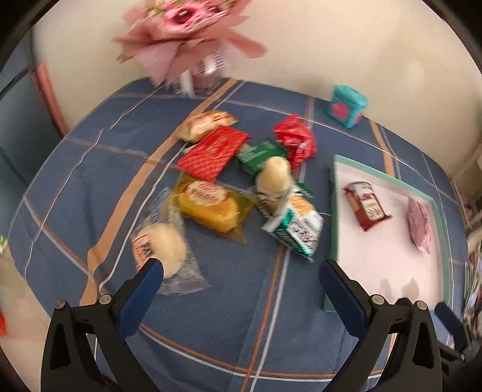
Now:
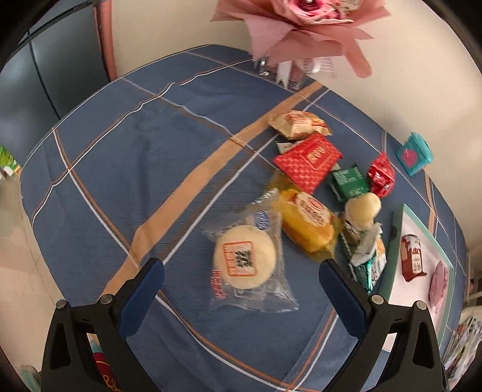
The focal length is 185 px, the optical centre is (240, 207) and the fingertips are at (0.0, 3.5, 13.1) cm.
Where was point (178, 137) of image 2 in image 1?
[108, 174]
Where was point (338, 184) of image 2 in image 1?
[244, 163]
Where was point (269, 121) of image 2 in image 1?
[176, 133]
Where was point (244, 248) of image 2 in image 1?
[145, 240]
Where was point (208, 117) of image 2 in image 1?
[129, 148]
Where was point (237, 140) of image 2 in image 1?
[152, 160]
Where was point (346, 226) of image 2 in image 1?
[260, 198]
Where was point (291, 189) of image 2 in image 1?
[186, 183]
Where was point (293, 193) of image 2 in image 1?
[185, 185]
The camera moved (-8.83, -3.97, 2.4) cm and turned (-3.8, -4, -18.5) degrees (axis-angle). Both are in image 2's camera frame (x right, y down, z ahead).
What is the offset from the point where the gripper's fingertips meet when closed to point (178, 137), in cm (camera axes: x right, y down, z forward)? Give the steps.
In image 1: (108, 174)
Lens distortion: too large to triangulate
Depth by eye ≈ 24.5 cm
Right of the camera ≈ -9.0 cm
Down from the camera ≈ -10.1 cm
Offset = (right, down, depth) − fingertips = (-9.0, -10.1, 24.5) − (0.0, 3.5, 13.1) = (-9.0, -13.6, 11.4) cm
Between the fingers? no
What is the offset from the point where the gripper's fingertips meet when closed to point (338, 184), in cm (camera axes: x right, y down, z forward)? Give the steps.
In image 1: (244, 163)
Lens distortion: too large to triangulate
Depth by eye ≈ 22.4 cm
Right of the camera ≈ 13.3 cm
Down from the camera ≈ -3.0 cm
Offset = (right, down, depth) − fingertips = (13.3, -3.0, 22.4) − (0.0, 3.5, 13.1) = (13.3, -6.5, 9.3) cm
Between the fingers? no
